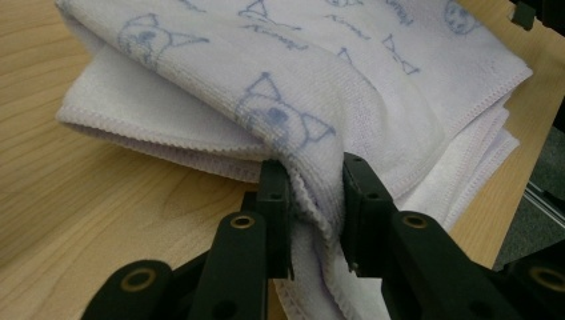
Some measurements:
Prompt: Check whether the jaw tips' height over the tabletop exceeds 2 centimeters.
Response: Yes

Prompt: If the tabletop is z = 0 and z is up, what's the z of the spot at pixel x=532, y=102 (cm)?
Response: 0.0

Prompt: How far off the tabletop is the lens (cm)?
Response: 13.1

